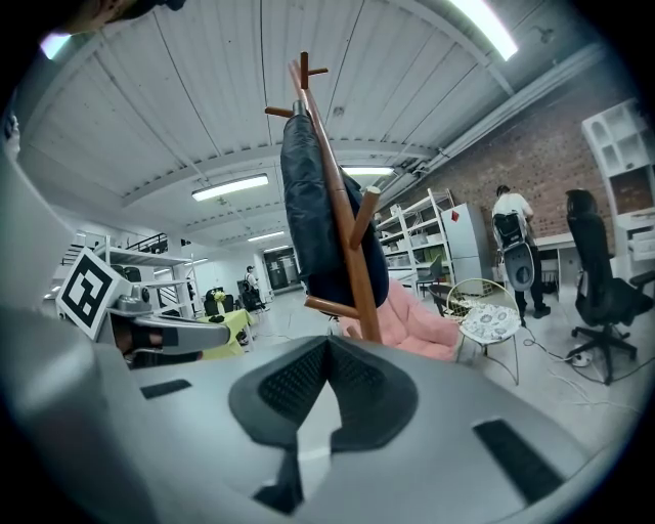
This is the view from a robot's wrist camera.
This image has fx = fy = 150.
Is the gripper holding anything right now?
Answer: No, the gripper doesn't appear to be holding anything.
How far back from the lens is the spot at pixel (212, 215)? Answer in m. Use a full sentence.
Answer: From the viewpoint of this photo, the spot at pixel (212, 215) is 2.77 m away.
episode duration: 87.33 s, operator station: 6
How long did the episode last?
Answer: 87.33 seconds
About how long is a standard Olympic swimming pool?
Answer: 50 metres
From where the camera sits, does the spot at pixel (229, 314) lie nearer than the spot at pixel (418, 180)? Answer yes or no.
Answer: yes
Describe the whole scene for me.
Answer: This is a wide fisheye view of a large, bright indoor workspace with a white ceiling, strip lights and a brick wall on the right. A wooden coat stand with dark clothing is in the middle, with a pink seat, a round wire chair and a black office chair nearby. A person stands with their back to the camera near a grey fridge, and white shelving lines parts of the room.
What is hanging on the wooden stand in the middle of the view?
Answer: Jacket
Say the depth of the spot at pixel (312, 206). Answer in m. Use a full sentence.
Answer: The distance between the camera and the spot at pixel (312, 206) comes out to 0.21 m.
